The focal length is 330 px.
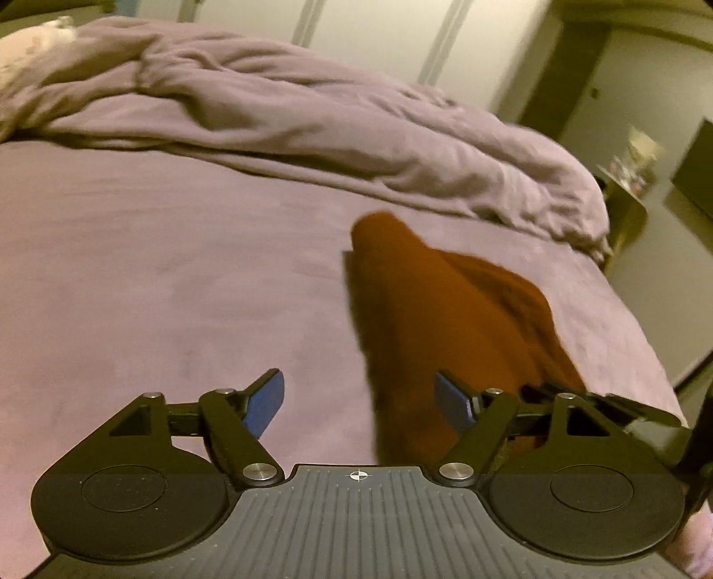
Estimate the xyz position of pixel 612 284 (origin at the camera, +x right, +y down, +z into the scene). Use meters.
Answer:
(1.741, -0.074, 1.802)

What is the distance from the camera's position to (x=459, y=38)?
4.993 feet

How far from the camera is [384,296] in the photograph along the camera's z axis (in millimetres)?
271

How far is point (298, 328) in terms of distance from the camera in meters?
0.267

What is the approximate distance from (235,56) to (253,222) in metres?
0.539

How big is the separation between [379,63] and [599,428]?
215.1 centimetres

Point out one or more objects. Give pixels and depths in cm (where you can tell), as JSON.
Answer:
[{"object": "small side table", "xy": [628, 214], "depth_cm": 162.9}, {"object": "rust-brown knit garment", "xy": [445, 311], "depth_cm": 24.8}, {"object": "purple bed sheet", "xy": [156, 276], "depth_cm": 25.5}, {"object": "rumpled purple duvet", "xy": [311, 133], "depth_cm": 44.9}, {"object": "pale plush toy", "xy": [31, 45]}]

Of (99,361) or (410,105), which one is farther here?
(410,105)

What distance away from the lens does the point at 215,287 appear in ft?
0.892

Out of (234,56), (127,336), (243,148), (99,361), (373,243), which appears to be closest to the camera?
(99,361)

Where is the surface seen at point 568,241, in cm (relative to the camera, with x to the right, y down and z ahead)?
(47.4, -12.2, 64.3)

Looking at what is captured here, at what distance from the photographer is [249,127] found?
429 mm

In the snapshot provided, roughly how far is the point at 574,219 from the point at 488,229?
27.6cm

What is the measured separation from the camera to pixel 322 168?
0.482 metres

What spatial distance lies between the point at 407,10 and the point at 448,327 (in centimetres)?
208.4

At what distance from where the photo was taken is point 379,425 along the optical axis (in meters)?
0.220

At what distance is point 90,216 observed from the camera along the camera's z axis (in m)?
0.272

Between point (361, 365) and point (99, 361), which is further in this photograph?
point (361, 365)
